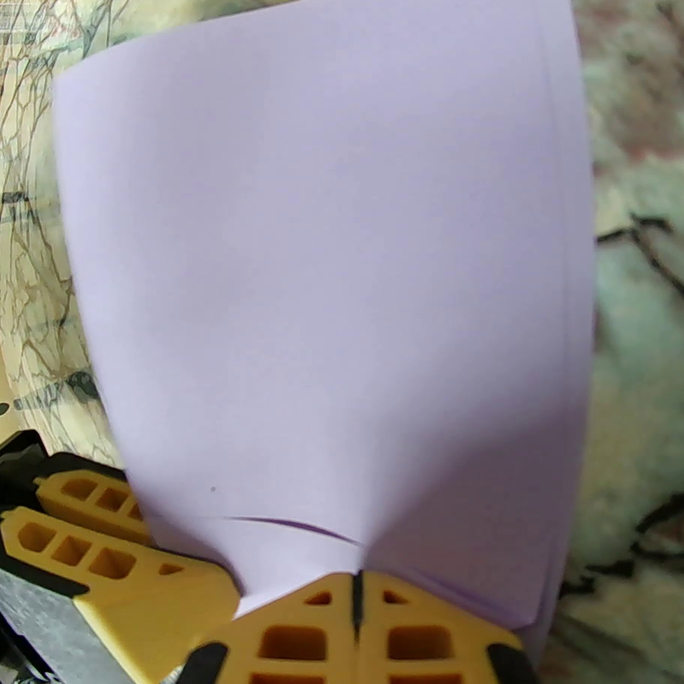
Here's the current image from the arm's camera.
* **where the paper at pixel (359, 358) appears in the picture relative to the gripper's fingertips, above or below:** Above
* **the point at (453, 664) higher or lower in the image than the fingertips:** Lower
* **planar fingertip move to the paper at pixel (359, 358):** Left 0.003 m / up 0.042 m
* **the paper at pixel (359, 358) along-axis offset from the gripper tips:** 0.008 m
